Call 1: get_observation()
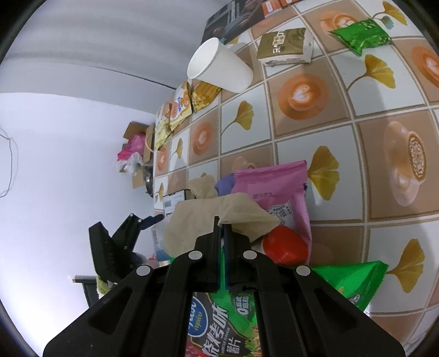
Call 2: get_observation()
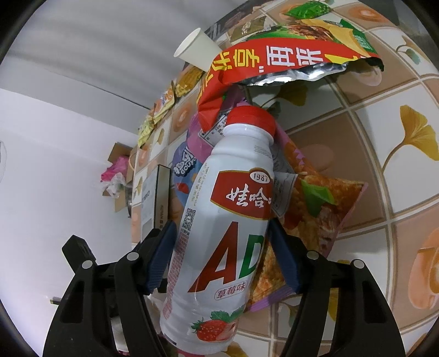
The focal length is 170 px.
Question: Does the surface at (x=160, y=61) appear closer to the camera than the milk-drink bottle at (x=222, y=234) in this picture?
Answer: No.

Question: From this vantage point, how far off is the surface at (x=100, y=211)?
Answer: 1155 millimeters.

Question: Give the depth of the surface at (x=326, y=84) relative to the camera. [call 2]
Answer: 102 millimeters.

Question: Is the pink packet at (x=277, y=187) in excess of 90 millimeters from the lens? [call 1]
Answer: Yes.

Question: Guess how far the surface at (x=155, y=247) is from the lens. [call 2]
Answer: 80 millimeters.

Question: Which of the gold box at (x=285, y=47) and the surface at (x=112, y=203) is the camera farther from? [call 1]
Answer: The surface at (x=112, y=203).

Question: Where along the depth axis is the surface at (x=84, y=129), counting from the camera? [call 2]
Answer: 815 millimeters.

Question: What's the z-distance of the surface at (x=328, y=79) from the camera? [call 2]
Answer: 101 millimeters.

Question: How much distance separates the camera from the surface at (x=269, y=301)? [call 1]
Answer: 49 millimeters.

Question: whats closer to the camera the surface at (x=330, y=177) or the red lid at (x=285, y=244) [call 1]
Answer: The red lid at (x=285, y=244).

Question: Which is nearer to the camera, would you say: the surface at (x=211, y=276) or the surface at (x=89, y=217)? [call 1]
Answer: The surface at (x=211, y=276).

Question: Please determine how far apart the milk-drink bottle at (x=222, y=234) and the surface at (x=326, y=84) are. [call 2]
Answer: 136 millimeters.

